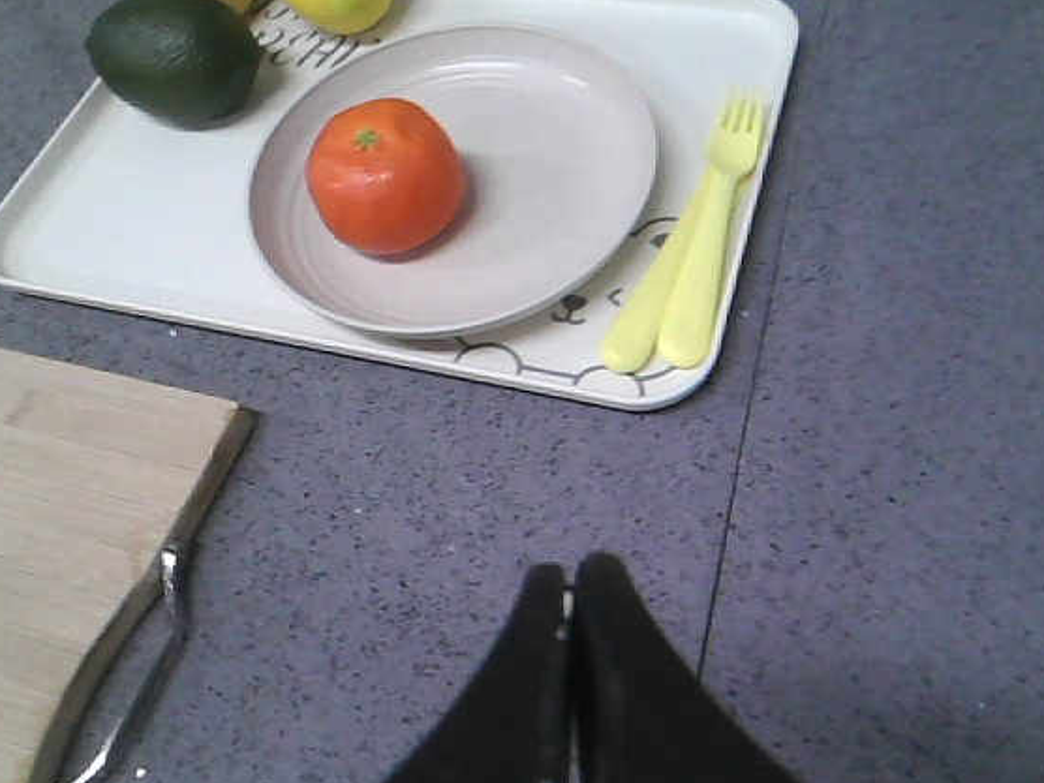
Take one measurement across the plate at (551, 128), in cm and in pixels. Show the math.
Physical size ≈ 19.9 cm
Edges: (254, 231), (655, 131)
Size in the image = sqrt((655 - 254)^2 + (231 - 131)^2) = 413 px
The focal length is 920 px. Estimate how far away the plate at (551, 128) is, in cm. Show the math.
Depth = focal length * physical size / size in the image = 920 * 19.9 / 413 = 44.3 cm
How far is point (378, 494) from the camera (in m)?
0.387
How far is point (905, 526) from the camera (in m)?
0.358
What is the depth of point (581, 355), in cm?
40.9
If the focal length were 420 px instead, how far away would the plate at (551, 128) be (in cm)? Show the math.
Depth = focal length * physical size / size in the image = 420 * 19.9 / 413 = 20.2 cm
